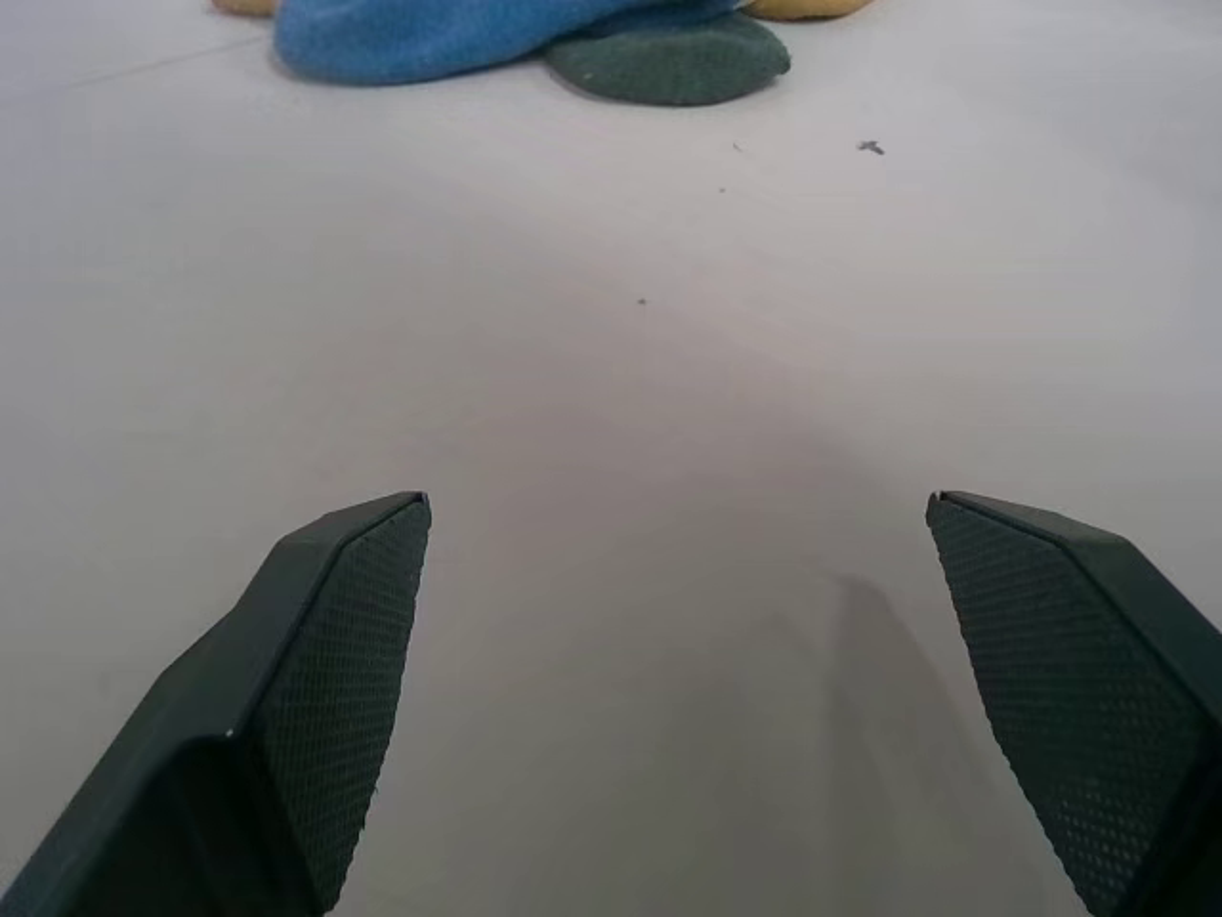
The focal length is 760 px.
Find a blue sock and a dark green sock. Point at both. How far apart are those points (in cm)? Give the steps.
Blue sock: pixel (367, 42), depth ≈ 24.0 cm
Dark green sock: pixel (715, 62), depth ≈ 22.4 cm
Difference in the image plane ≈ 11.0 cm
Depth difference = 24.0 - 22.4 = 1.6 cm
Straight-line distance = √(difference in the image plane² + depth difference²) = √(11.0² + 1.6²) = 11.1 cm
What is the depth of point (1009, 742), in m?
0.082
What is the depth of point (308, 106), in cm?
22.9
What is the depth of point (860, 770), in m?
0.095
